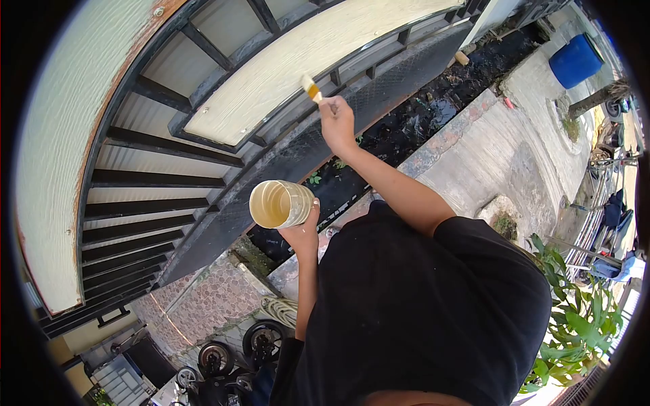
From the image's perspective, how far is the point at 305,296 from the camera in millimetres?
428

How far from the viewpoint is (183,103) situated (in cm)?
25.6

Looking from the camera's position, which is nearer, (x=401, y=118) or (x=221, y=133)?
(x=221, y=133)

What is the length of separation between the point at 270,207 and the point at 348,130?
8.81 inches

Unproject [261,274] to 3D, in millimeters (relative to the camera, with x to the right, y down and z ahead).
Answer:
(-583, 575, 1551)

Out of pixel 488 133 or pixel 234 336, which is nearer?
pixel 488 133

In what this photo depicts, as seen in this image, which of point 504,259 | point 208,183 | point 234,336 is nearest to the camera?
point 504,259

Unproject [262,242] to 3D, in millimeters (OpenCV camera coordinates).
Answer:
(-660, 360, 1831)

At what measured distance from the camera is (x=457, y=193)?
1.348 metres

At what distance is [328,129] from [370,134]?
4.426 ft

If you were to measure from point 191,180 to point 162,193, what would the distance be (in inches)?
3.97

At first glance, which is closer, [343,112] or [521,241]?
[343,112]

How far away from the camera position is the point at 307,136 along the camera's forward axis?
2.516ft

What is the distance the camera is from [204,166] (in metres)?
0.524

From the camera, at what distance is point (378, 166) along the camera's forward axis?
1.327 feet

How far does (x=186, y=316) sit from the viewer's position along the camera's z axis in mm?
1705

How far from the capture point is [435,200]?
0.374m

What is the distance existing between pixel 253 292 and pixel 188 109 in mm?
1606

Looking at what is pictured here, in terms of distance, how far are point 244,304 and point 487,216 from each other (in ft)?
7.004

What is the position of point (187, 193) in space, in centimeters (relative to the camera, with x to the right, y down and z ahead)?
(-46.2, -3.3, 54.0)

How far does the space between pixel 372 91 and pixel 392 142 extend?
0.980 metres

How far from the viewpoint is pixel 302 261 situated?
16.97 inches

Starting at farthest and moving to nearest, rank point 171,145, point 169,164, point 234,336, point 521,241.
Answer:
point 234,336 → point 521,241 → point 169,164 → point 171,145
